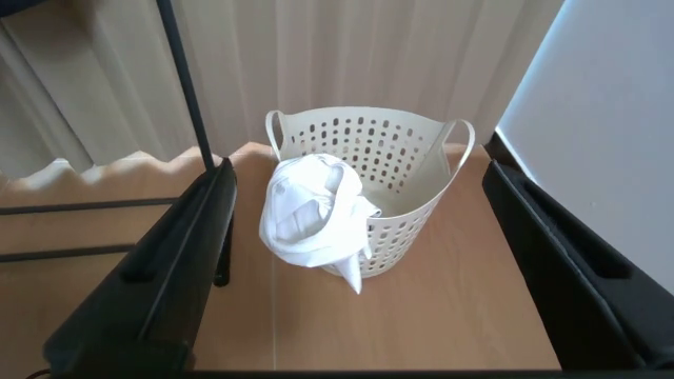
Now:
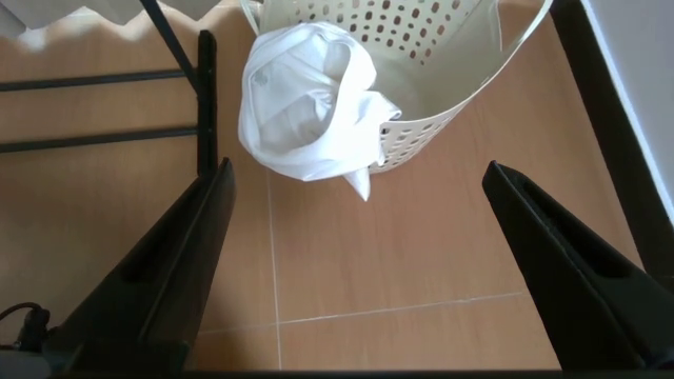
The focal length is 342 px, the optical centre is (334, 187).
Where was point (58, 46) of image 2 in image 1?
[112, 179]
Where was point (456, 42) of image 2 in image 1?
[421, 174]
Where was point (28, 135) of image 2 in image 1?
[72, 244]
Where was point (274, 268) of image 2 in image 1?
[274, 363]
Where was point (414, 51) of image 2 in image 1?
[391, 183]
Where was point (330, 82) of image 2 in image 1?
[329, 194]
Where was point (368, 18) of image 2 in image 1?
[354, 160]
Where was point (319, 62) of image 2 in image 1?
[322, 179]
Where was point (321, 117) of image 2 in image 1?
[323, 215]
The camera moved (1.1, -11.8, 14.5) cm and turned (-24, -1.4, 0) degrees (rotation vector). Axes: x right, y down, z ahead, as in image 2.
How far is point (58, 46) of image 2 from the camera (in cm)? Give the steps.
In image 1: (112, 179)
Lens distortion: small
Corrected for the turn = (112, 179) rotated by (24, 1.4, 0) degrees = (101, 27)
Parallax in x = 101 − 58 = 43 px
Pixels from centre = 101 − 334 = -233 px
Depth = (focal length × move right − pixels from centre × move ahead) ÷ parallax = (342 × 1.1 − (-233) × 14.5) ÷ 43 = (376.2 − (-3378.5)) ÷ 43 = 3754.7 ÷ 43 = 87.3 cm
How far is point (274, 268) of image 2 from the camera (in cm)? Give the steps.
In image 1: (274, 363)
Lens distortion: small
Corrected for the turn = (274, 363) rotated by (24, 1.4, 0) degrees = (289, 206)
Parallax in y = 206 − 268 = -62 px
Pixels from centre = 206 − 187 = 19 px
Depth = (focal length × move down − pixels from centre × move ahead) ÷ parallax = (342 × (-11.8) − 19 × 14.5) ÷ (-62) = (-4035.6 − 275.5) ÷ (-62) = -4311.1 ÷ (-62) = 69.5 cm
